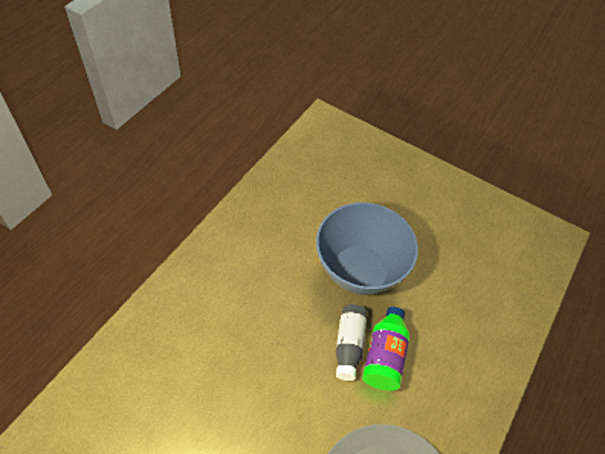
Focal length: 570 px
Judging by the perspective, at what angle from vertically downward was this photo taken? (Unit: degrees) 34°
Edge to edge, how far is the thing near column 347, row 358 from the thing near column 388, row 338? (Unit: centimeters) 0.8 cm
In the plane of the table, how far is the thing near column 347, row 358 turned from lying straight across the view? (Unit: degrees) 80°
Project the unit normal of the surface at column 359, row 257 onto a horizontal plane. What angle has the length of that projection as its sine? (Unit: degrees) 0°
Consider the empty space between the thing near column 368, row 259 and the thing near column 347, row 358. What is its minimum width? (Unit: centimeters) 1.9 cm
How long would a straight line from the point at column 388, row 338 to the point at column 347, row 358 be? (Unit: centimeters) 7.1 cm
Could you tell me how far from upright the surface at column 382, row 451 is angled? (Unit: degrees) 88°
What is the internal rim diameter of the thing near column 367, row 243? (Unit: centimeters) 16.2 cm
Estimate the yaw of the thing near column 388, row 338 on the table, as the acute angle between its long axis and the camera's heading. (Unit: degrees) 12°
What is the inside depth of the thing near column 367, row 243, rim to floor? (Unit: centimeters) 8.3 cm
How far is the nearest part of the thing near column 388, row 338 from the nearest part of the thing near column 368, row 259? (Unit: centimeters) 2.8 cm
